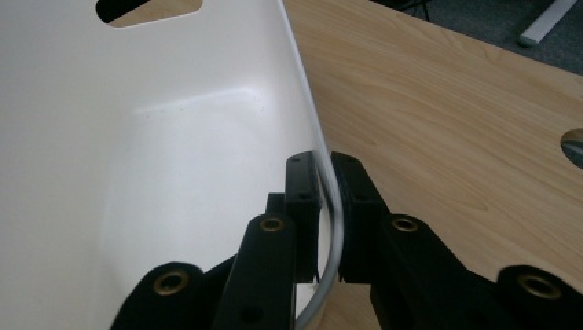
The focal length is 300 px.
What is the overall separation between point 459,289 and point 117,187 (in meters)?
0.267

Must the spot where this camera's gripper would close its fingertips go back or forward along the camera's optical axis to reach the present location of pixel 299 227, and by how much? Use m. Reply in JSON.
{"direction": "back", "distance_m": 0.035}

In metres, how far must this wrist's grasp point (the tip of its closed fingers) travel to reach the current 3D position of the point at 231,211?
0.134

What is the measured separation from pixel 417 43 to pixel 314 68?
0.120 metres

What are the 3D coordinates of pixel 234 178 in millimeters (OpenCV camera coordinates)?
(-46, 11, 245)

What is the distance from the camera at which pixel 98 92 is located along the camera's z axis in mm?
256

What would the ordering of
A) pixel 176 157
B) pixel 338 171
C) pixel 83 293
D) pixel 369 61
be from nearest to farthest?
pixel 338 171 → pixel 83 293 → pixel 176 157 → pixel 369 61

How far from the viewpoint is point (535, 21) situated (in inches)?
48.33

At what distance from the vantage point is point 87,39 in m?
0.233

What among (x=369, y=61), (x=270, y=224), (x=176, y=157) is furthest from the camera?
(x=369, y=61)

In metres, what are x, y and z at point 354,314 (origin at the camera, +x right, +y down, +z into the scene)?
(0.040, 0.096, 0.191)

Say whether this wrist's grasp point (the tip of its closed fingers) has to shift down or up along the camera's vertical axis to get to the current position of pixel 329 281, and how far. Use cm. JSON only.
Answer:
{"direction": "down", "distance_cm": 2.3}

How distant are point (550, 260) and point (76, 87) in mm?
370

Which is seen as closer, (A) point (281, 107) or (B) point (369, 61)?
(A) point (281, 107)

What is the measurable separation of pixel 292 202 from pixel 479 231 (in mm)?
196

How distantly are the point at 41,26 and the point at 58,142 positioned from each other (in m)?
0.081

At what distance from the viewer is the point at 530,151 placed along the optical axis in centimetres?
24.5

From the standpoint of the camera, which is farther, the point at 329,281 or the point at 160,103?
the point at 160,103

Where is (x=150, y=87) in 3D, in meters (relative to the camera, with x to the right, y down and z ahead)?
(-0.131, -0.072, 0.277)

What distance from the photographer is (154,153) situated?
0.267 m

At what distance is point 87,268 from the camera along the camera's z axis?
0.211 m

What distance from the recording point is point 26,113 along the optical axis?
0.201 metres

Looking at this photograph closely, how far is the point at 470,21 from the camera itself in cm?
133.4

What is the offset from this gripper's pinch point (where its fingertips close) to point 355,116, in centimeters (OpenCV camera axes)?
(5.2, -5.2, 17.1)

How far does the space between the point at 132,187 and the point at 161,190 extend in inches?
1.04

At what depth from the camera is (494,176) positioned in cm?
23.6
